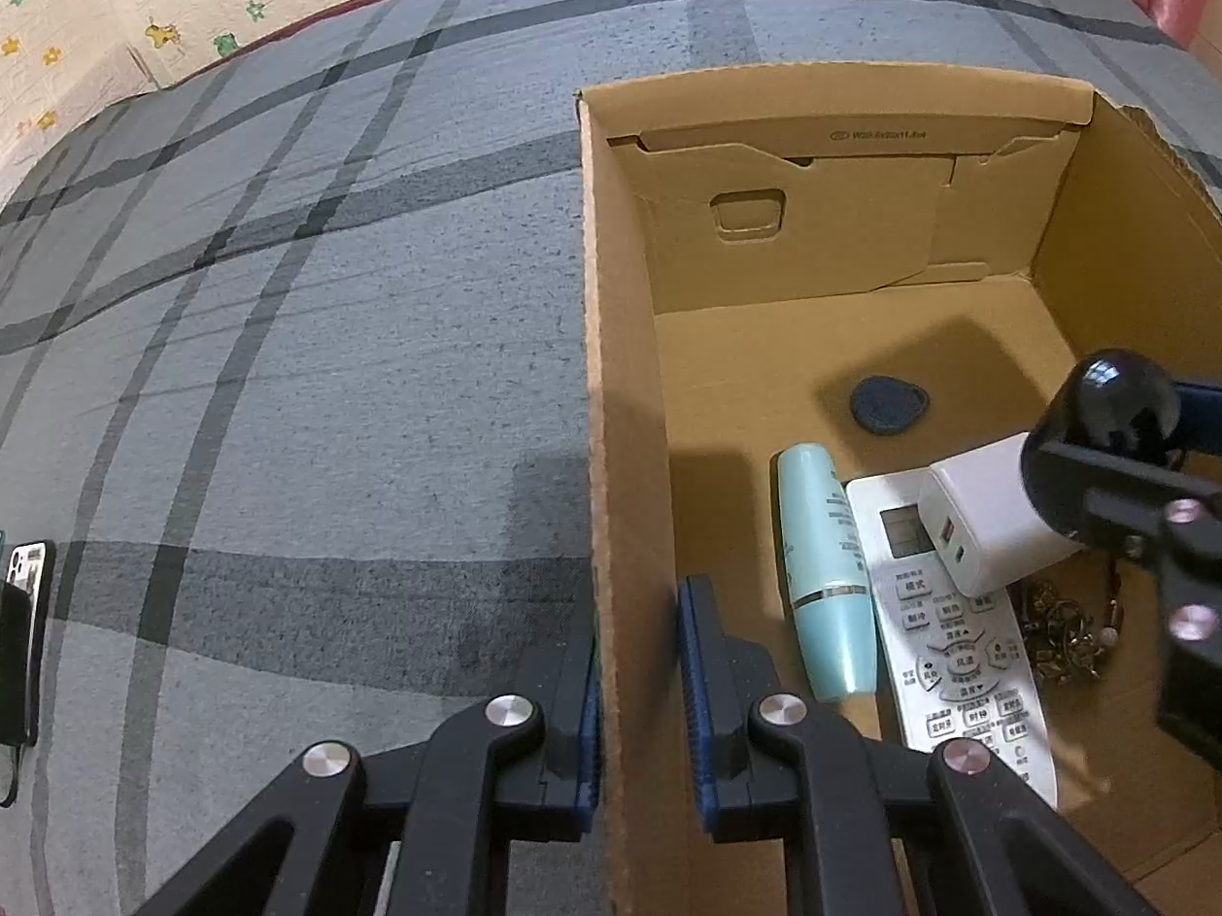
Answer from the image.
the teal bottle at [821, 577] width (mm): 27
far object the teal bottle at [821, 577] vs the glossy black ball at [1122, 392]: teal bottle
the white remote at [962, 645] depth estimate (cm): 16.0
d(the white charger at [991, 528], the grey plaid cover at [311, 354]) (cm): 33.6
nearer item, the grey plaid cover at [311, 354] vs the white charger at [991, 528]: white charger
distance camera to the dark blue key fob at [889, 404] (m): 0.227
